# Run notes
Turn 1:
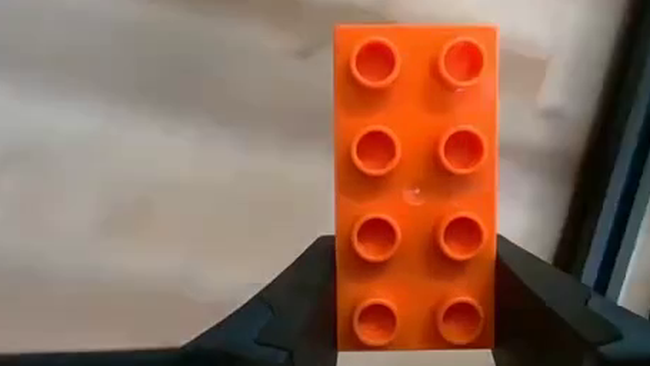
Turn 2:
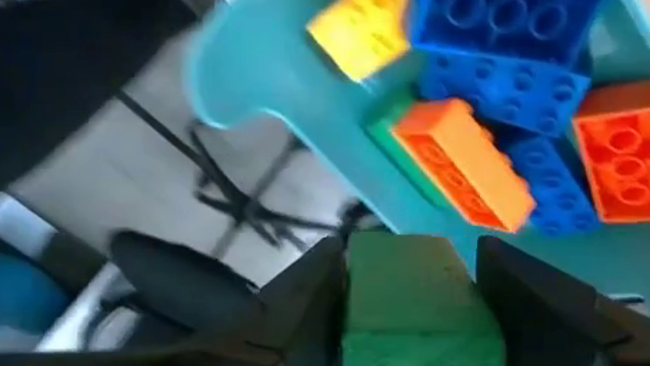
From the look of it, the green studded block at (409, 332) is 3.0 inches from the camera.
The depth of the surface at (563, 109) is 7.1 inches.
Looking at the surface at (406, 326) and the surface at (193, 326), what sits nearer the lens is the surface at (406, 326).
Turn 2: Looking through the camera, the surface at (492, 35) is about 6.5 inches away.
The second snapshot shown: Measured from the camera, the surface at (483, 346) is 3.0 inches away.
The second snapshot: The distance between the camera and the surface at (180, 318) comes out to 61.2 inches.
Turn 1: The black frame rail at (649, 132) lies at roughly 6.7 inches from the camera.
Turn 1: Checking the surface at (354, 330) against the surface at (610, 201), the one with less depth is the surface at (354, 330).
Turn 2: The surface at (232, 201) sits 70.7 inches from the camera.
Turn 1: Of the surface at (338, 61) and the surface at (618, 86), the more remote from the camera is the surface at (618, 86).
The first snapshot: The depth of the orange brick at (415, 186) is 3.3 inches.
